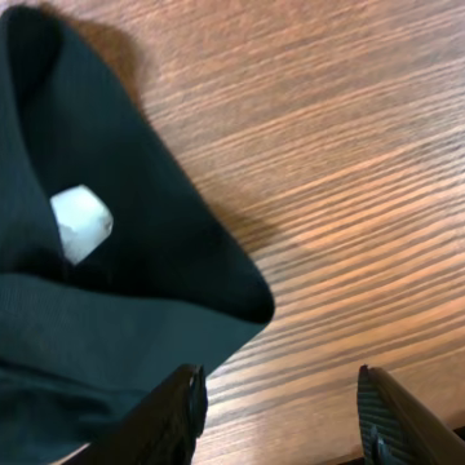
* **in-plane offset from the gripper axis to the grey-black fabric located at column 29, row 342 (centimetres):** left: 11.2 and down: 5.0
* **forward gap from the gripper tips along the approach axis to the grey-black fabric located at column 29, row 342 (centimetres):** 7.4
